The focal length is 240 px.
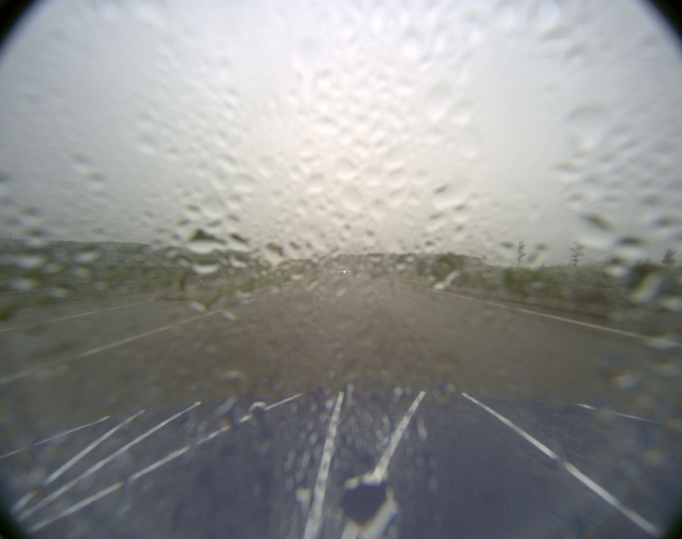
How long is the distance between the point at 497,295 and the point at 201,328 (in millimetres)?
12122

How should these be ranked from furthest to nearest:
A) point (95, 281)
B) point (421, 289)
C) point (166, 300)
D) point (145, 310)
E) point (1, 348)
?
point (95, 281)
point (421, 289)
point (166, 300)
point (145, 310)
point (1, 348)

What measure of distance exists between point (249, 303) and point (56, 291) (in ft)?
42.2

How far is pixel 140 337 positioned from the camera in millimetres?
6522

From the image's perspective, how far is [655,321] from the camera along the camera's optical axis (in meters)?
5.54

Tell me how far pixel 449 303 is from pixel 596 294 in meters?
4.71

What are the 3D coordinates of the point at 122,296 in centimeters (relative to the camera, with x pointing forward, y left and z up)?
(1853, 1701, -185)

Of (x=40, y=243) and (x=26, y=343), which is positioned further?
(x=40, y=243)

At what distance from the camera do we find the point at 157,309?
38.4 ft

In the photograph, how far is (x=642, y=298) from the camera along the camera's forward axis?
19.6 ft

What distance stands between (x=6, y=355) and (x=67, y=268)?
75.1ft

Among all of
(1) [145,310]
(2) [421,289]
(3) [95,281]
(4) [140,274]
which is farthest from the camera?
(4) [140,274]

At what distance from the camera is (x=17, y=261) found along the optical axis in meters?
17.7

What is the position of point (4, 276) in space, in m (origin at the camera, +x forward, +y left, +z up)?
(16.05, 22.62, -0.31)

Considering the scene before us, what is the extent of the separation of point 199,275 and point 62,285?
22112mm

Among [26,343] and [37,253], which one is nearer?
[26,343]

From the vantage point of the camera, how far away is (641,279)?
20.9ft

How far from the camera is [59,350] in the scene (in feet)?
18.2

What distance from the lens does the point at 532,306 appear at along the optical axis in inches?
351

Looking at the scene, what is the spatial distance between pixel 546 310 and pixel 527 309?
63 cm

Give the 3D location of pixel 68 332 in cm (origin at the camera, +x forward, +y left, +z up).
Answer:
(733, 838, -183)

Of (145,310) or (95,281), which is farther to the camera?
(95,281)

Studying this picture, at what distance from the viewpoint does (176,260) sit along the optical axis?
3765cm
